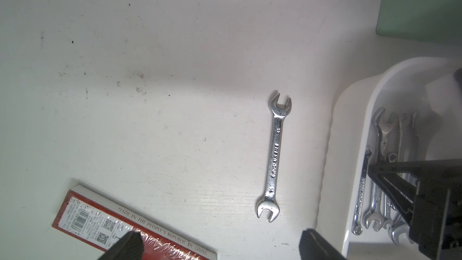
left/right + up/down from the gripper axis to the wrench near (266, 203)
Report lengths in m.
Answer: 0.055 m to the right, 0.089 m down.
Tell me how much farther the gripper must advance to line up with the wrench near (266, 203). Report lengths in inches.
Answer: About 4.2 in.
